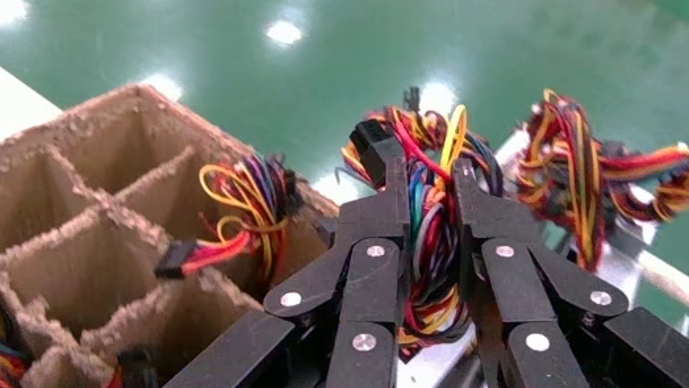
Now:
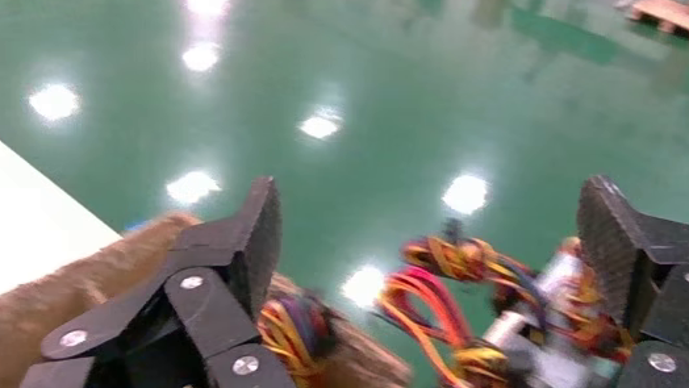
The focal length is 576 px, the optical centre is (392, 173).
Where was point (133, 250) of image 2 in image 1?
[93, 118]
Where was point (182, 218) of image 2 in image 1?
[143, 89]
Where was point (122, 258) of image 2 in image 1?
[83, 125]
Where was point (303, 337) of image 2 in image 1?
[266, 197]
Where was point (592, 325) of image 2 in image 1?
[537, 189]
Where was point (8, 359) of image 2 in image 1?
out of view
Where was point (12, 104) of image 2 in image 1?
out of view
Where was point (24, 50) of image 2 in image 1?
out of view
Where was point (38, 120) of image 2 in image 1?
out of view
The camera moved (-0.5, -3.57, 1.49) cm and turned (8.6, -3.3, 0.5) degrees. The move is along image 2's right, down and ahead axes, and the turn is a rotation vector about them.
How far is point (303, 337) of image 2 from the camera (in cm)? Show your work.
Same point in image 1: (266, 197)
Lens distortion: small
With the camera's turn undone = (266, 197) rotated by (-8.6, 3.3, -0.5) degrees = (299, 285)
Disparity in y = 285 - 337 = -52 px
Pixels from centre = 285 - 173 = 112 px
Depth = (focal length · move down - pixels from centre · move ahead) / disparity = (576 · (-3.57) - 112 · 1.49) / (-52) = (-2056.32 - 166.88) / (-52) = -2223.2 / (-52) = 42.8 cm
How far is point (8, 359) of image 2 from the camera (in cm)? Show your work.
Same point in image 1: out of view, so can't triangulate
Depth by eye ≈ 41.9 cm
